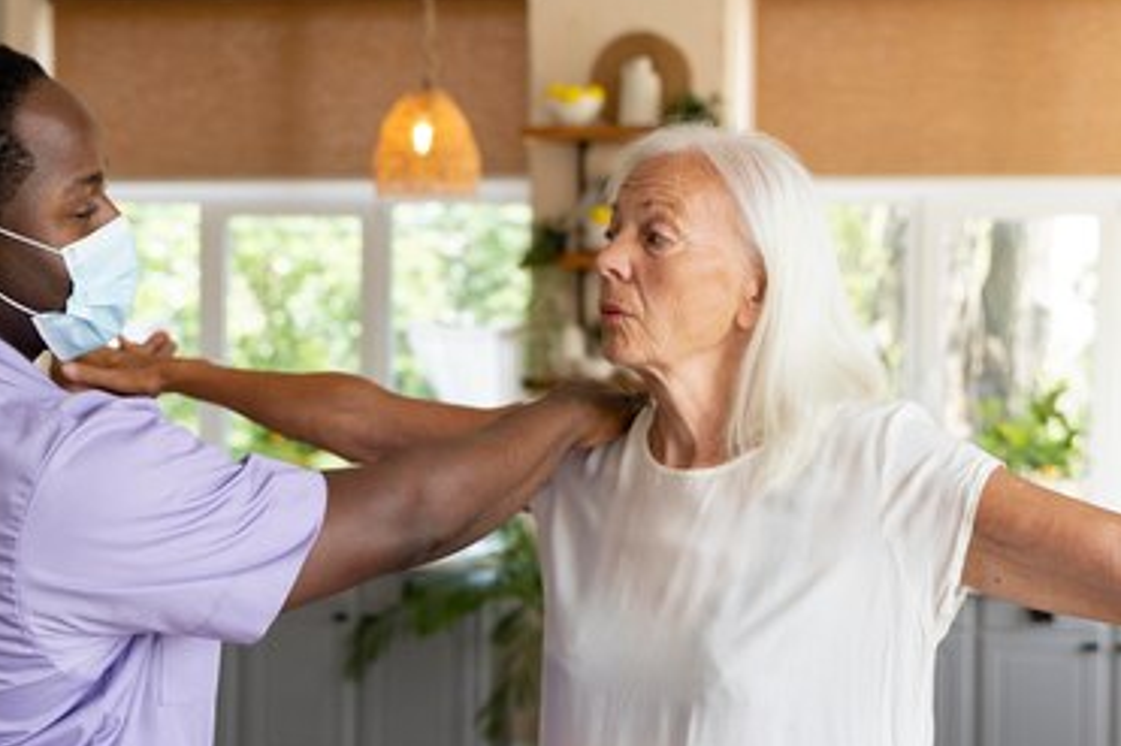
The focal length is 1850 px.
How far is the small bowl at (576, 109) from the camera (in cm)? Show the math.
Opposite edges: (546, 106), (604, 106)
Real size ≈ 17.7 cm
Size in pixels = 604 - 546 = 58 px
Depth = focal length * real size / size in pixels = 1850 * 17.7 / 58 = 564.6 cm
